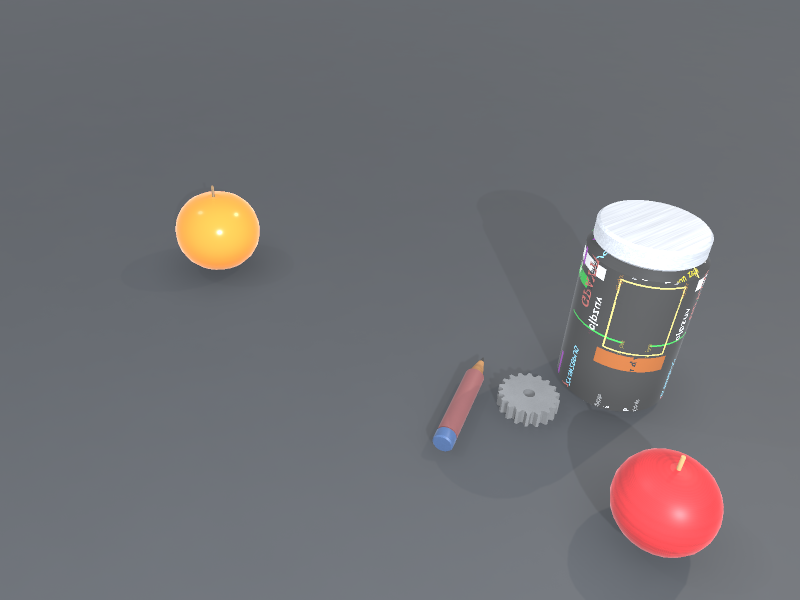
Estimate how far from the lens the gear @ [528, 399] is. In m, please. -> 0.472 m
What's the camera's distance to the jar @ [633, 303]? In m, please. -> 0.423 m
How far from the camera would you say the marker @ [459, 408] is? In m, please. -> 0.459 m
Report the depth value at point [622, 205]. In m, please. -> 0.452 m
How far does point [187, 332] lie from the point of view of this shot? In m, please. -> 0.540 m
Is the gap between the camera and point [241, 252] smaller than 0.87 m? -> yes
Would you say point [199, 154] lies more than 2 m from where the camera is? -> no
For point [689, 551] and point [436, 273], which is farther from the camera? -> point [436, 273]
